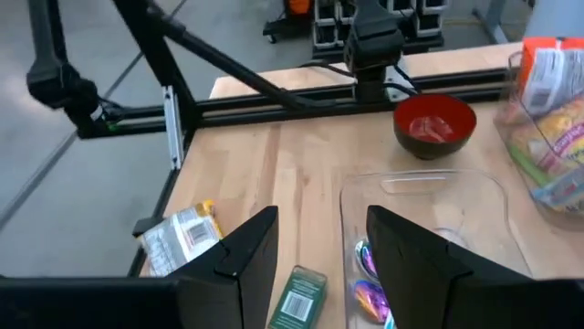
Input: Report fingertip-to-red bowl at (433, 123) range.
Output: approx. 42.2 cm
